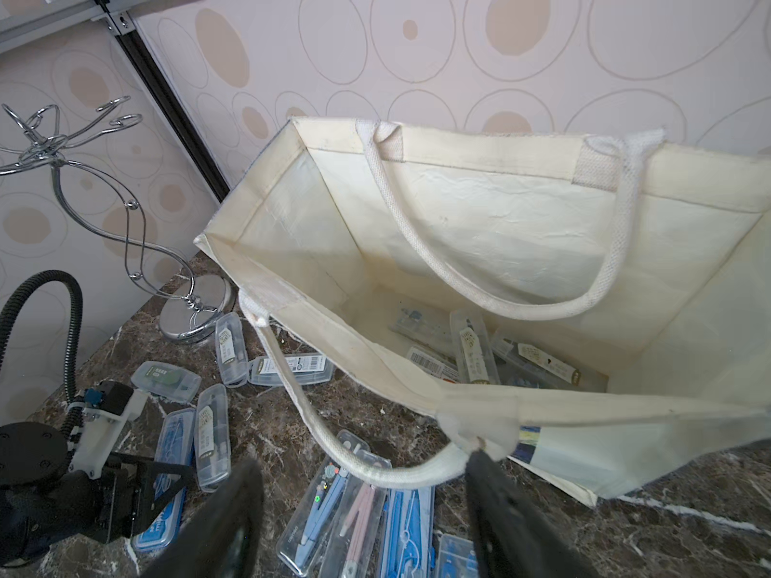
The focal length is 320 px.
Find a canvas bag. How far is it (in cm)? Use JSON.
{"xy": [369, 211], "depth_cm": 35.7}
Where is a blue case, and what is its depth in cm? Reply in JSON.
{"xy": [176, 438], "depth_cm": 46.1}
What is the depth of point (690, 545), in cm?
29.3
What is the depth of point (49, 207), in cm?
56.8
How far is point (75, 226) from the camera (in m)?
0.606
